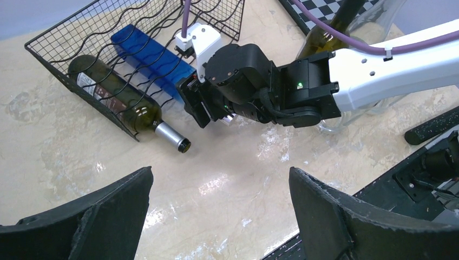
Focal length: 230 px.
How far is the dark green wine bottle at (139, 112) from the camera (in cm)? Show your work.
True size ≈ 29.4 cm
Endpoints: (71, 62), (188, 148)
Size in pixels = √((188 − 71)² + (148 − 62)²) = 145 px
Depth = focal length × true size ÷ size in pixels = 230 × 29.4 ÷ 145 = 46.6 cm
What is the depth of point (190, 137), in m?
0.506
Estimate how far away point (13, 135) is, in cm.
46.7
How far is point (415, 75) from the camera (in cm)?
22.9
